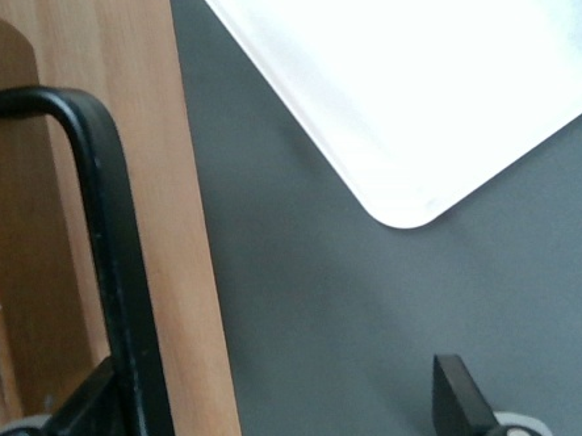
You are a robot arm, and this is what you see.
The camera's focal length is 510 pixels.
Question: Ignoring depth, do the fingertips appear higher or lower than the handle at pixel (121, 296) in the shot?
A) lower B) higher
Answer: A

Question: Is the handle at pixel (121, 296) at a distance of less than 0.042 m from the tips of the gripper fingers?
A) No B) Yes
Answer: A

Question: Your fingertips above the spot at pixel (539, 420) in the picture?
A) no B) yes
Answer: B

